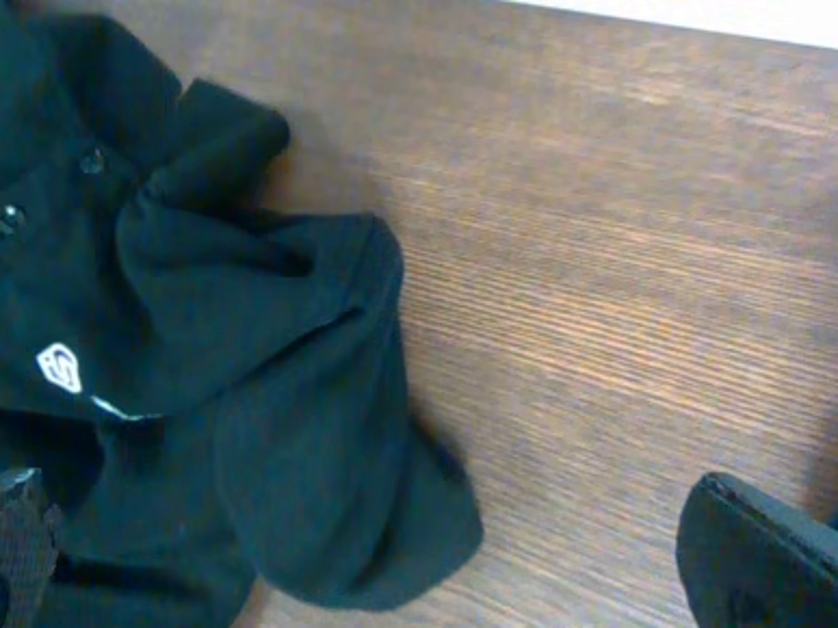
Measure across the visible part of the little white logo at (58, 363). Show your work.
Physical size ≈ 2.2 cm
Edges: (47, 347), (77, 392)
Size in pixels = √((77 - 47)² + (392 - 347)²) = 54 px
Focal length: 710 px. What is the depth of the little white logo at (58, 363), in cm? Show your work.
Depth = focal length × physical size / size in pixels = 710 × 2.2 / 54 = 28.9 cm
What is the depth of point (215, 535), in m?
0.262
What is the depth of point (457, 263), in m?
0.289
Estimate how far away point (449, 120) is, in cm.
30.5
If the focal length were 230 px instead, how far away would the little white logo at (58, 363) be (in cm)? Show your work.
Depth = focal length × physical size / size in pixels = 230 × 2.2 / 54 = 9.4 cm
